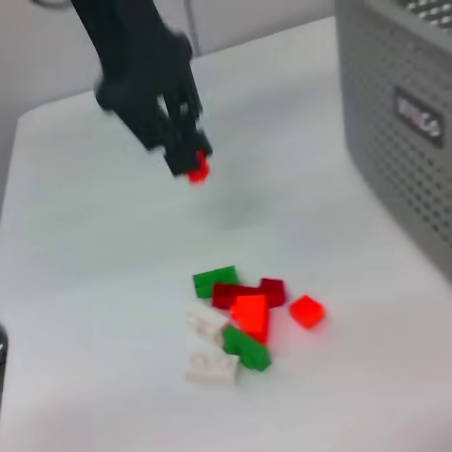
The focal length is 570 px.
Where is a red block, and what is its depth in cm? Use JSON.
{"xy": [307, 311], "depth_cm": 35.7}
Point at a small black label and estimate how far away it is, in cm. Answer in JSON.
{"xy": [411, 110], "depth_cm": 33.0}
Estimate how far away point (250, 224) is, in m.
0.456
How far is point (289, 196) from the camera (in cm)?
47.1
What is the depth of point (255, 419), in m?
0.323
